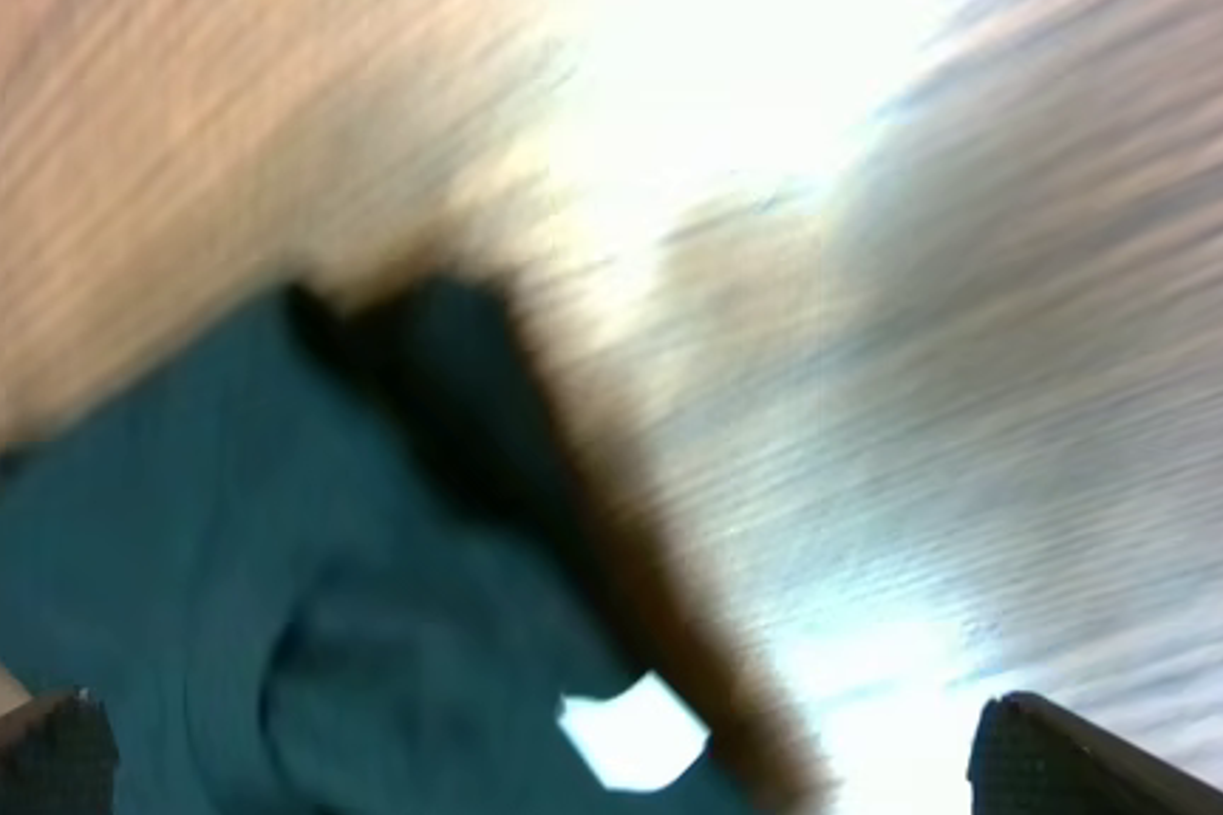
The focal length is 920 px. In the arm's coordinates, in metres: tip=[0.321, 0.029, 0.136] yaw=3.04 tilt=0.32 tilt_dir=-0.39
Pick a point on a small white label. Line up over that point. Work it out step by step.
Small white label: at (635, 734)
Where the gripper would land: (726, 359)
Offset right in the picture ≈ -0.013 m
Offset up in the picture ≈ -0.094 m
Picture right, in the arm's axes = (cos(yaw), sin(yaw)) = (cos(3.04), sin(3.04)) = (-0.995, 0.101)
Picture up, in the arm's axes = (-sin(yaw), cos(yaw)) = (-0.101, -0.995)
Move = offset right × picture right + offset up × picture up = -0.013 × (-0.995, 0.101) + (-0.094) × (-0.101, -0.995) = (0.022, 0.092) m
Goal = tip + move = (0.321, 0.029) + (0.022, 0.092) = (0.343, 0.121) m
Length of the move = √(0.022² + 0.092²) = 0.095 m
Already lined up (within 0.02 m)? 0.095 ≥ 0.02, so no
